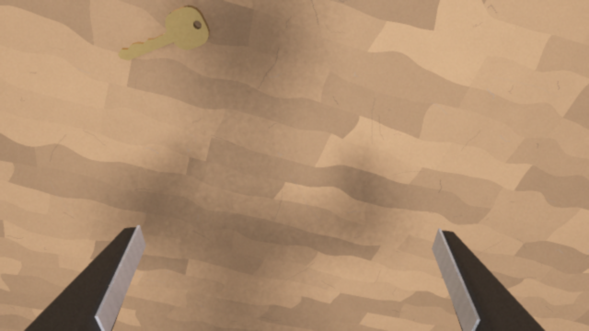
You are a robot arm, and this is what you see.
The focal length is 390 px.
The distance between the lens and the key is 183 mm.
The left/right gap between the gripper fingers and the key measures 55 mm left.
Compared with the jaws, the surface at x=242, y=167 is off to the left.
I need to move sideways to line up with the surface at x=249, y=12, and the move is 20 mm left.
The left-right offset of the surface at x=9, y=13 with respect to the end effector is 132 mm left.
The gripper's remaining advance to be level with the surface at x=249, y=12 is 116 mm.
The distance from the camera to the surface at x=242, y=167 comes out to 233 mm.
